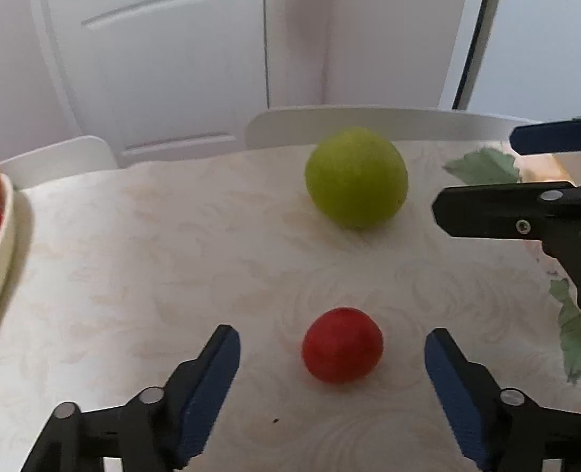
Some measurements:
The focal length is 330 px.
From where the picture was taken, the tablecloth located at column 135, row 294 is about 16.0 cm away.
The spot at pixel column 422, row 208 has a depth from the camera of 19.1 cm.
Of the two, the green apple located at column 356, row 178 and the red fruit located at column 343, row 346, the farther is the green apple.
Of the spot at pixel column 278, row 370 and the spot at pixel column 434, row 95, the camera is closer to the spot at pixel column 278, row 370.
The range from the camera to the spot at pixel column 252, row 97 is 106.6 cm.
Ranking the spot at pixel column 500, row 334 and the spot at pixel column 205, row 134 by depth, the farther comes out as the spot at pixel column 205, row 134.
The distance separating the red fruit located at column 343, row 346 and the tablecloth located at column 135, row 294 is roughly 11.3 cm.
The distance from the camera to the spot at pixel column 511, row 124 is 20.2 cm.
